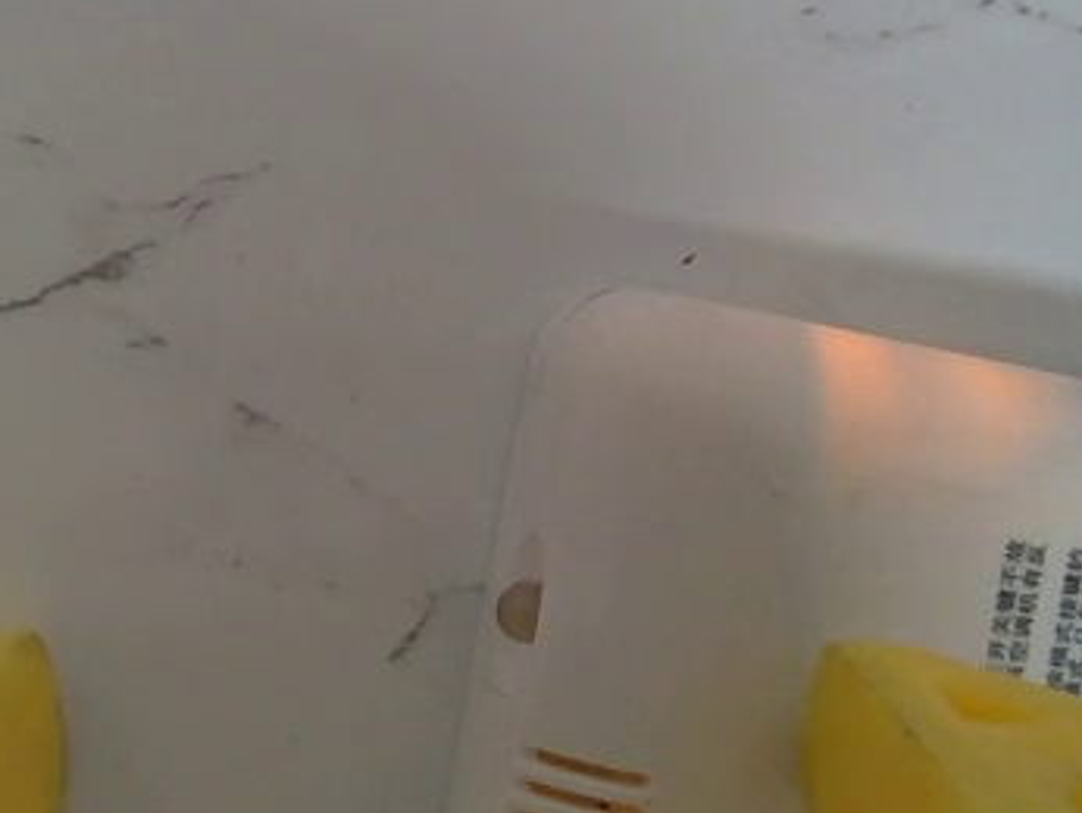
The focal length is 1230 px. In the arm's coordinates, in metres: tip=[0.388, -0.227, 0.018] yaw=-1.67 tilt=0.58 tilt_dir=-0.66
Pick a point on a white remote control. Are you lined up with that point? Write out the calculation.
White remote control: at (677, 605)
Spot straight below the gripper: (407, 672)
Error right in the picture ~ 0.015 m
Error up in the picture ~ 0.009 m
Picture right, in the arm's axes = (cos(yaw), sin(yaw)) = (cos(-1.67), sin(-1.67)) = (-0.099, -0.995)
Picture up, in the arm's axes = (-sin(yaw), cos(yaw)) = (0.995, -0.099)
Move = error right * picture right + error up * picture up = 0.015 * (-0.099, -0.995) + 0.009 * (0.995, -0.099) = (0.007, -0.016) m
Goal = tip + move = (0.388, -0.227) + (0.007, -0.016) = (0.395, -0.243) m
Distance to move = sqrt(0.007**2 + (-0.016)**2) = 0.017 m
Lined up (within 0.02 m)? 0.017 < 0.02, so yes
